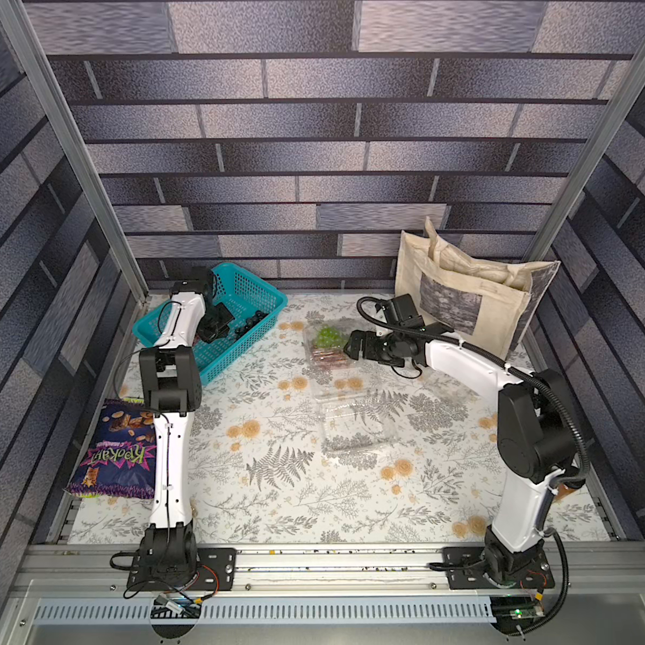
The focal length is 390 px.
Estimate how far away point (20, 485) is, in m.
0.753
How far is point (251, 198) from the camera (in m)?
1.032
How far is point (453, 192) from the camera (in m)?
1.024
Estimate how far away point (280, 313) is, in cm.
118.1
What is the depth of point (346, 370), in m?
1.049
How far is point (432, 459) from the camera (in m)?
0.902
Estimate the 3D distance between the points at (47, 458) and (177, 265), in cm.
61.8
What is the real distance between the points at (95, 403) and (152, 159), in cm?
64.7
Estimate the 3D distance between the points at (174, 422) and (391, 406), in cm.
53.2
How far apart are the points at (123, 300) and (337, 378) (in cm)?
69.8
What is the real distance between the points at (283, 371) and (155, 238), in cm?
53.0
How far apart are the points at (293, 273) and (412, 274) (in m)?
0.377
